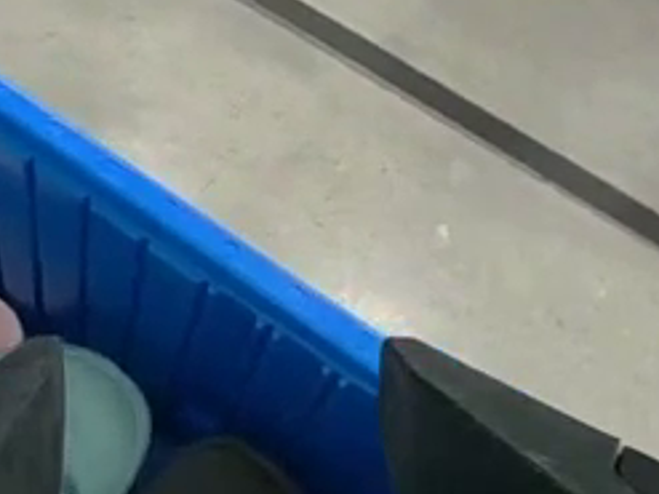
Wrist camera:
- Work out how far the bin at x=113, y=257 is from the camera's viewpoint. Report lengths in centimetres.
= 36.2
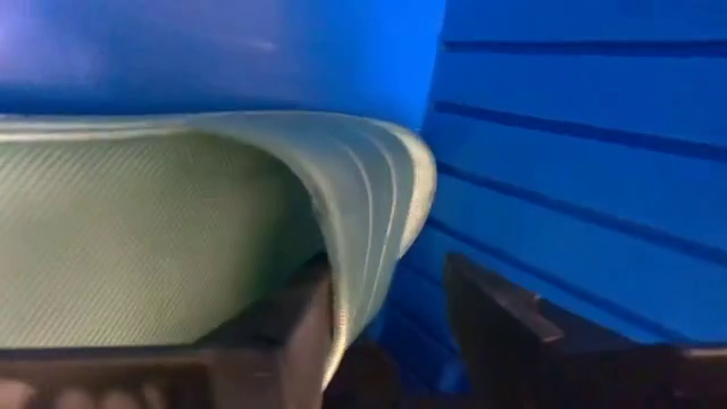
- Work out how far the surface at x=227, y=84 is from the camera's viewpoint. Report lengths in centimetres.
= 13.6
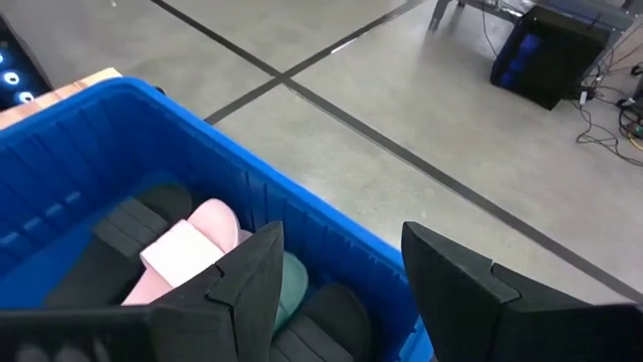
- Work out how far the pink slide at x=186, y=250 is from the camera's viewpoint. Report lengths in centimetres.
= 42.7
